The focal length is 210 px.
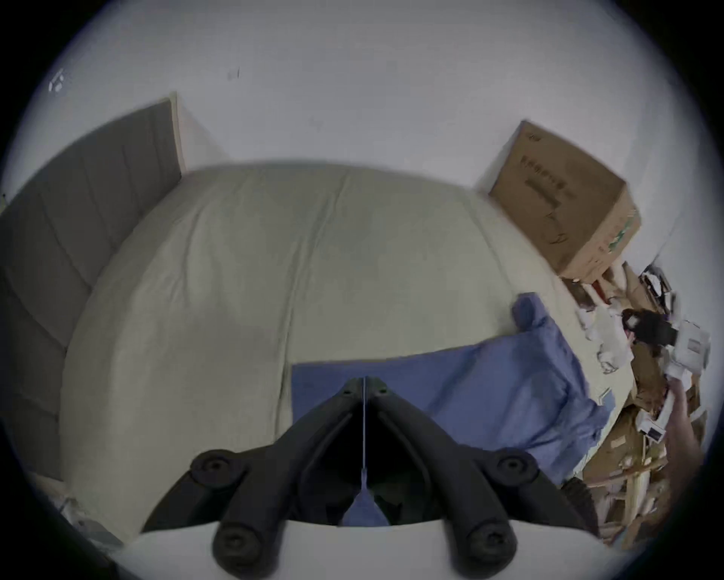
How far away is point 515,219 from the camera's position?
2.706 ft

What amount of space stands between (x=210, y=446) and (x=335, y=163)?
0.950 m

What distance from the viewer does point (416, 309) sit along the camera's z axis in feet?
1.241

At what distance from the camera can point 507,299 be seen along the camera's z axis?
1.468ft

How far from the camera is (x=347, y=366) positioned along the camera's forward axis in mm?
291

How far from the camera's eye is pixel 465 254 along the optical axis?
523 mm

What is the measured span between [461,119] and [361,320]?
95.4 centimetres

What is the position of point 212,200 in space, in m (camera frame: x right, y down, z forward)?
(-0.442, -0.268, 0.498)

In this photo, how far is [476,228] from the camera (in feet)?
2.106

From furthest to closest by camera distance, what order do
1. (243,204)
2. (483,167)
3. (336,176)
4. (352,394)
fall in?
(483,167) → (336,176) → (243,204) → (352,394)

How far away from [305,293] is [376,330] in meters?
0.134

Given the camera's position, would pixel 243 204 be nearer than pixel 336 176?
Yes

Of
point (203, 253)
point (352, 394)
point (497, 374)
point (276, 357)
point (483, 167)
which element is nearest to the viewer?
point (352, 394)

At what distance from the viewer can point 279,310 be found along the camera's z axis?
1.070ft

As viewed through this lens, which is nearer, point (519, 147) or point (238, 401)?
point (238, 401)

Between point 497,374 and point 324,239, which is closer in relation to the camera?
point 497,374

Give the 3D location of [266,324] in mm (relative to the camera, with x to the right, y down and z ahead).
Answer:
(-146, 52, 305)

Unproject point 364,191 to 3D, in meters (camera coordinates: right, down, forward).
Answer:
(0.006, -0.318, 0.640)

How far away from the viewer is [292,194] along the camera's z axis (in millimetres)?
564

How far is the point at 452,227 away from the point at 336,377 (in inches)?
21.56

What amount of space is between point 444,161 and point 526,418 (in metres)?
1.012

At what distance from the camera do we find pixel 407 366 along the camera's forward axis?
0.306m

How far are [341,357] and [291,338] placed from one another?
0.079 meters
